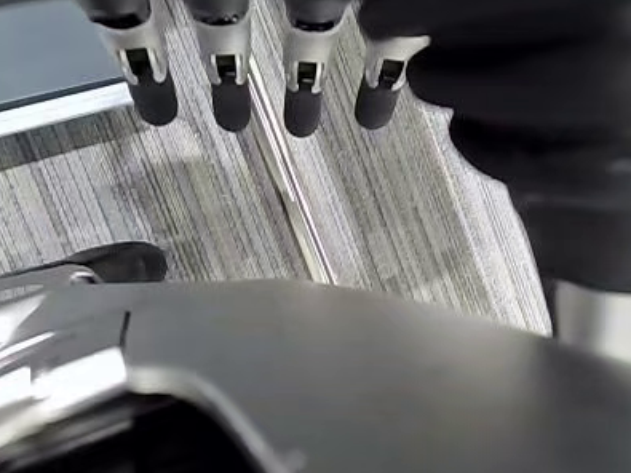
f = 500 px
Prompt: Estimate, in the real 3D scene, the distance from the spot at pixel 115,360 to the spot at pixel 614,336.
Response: 3.2 in

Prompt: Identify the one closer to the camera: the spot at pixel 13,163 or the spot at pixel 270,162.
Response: The spot at pixel 13,163

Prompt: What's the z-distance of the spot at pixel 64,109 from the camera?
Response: 16.9 in

